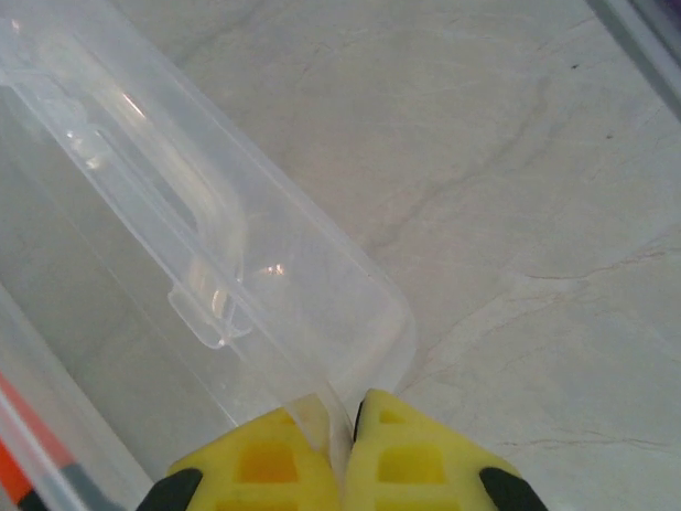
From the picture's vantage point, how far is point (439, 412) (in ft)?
0.739

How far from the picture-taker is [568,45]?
24.4 cm

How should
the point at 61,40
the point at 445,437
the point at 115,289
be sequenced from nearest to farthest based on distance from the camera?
the point at 445,437, the point at 115,289, the point at 61,40

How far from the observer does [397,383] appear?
0.230 m

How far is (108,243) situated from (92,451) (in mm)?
119

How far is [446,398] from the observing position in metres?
0.226

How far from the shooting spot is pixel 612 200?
9.04 inches

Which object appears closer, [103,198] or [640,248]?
[640,248]

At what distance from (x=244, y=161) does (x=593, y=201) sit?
19.5cm

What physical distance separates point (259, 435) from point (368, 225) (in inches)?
7.04

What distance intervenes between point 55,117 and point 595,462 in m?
0.371

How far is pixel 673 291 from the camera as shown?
220 mm

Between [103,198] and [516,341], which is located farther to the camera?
[103,198]

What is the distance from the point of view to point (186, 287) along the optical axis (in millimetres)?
249

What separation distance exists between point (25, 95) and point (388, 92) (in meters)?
0.237

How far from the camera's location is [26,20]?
28.6 centimetres

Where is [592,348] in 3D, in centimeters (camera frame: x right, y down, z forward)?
(12.8, 4.7, 22.1)

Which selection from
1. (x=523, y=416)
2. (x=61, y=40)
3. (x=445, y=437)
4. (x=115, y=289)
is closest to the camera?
(x=445, y=437)

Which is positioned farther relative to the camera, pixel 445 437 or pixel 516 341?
pixel 516 341

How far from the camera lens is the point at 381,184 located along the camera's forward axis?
245 mm

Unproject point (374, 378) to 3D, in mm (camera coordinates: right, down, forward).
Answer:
(18, 65, 231)

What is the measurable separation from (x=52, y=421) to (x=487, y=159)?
0.284 meters

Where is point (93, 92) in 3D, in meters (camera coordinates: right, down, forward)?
(-0.160, -0.105, 0.274)
